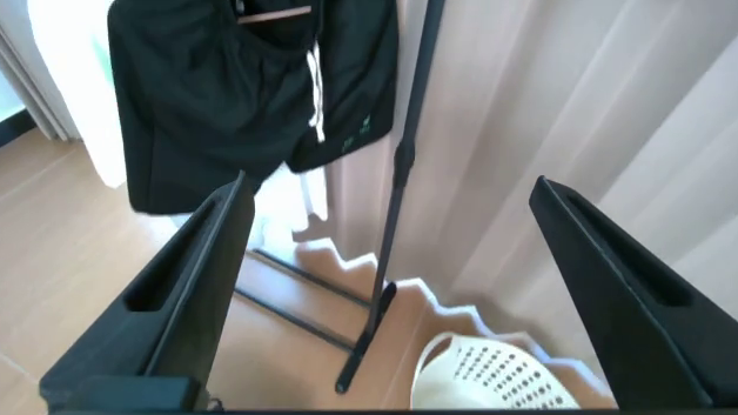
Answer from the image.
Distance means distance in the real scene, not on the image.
line length the point at (253, 314) to the point at (710, 218) - 4.0 ft
depth reading for the point at (253, 314) - 4.2 ft
3D dist the point at (487, 302) to the point at (40, 86) - 6.3 ft
camera range gap the point at (40, 86) over the point at (710, 218) - 2.8 ft
the point at (175, 145)-the point at (487, 302) closer to camera - the point at (175, 145)
